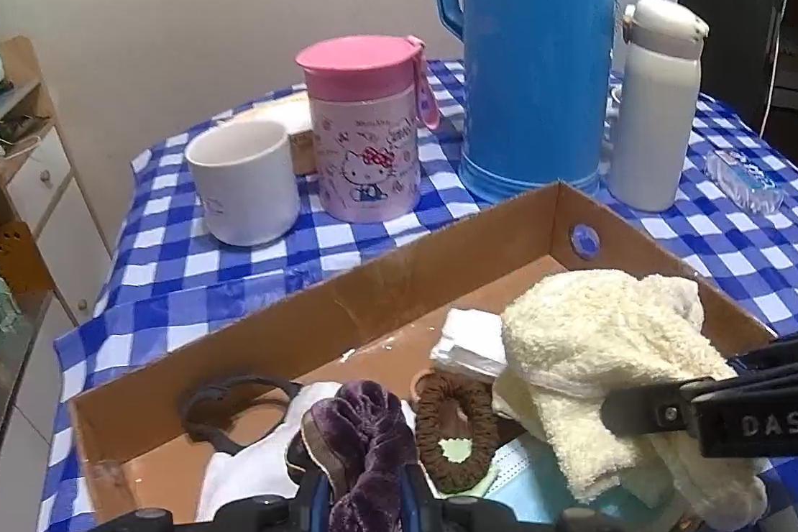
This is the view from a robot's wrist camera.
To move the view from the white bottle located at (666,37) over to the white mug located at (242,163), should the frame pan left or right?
left
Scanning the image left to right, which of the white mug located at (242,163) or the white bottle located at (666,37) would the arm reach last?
the white bottle
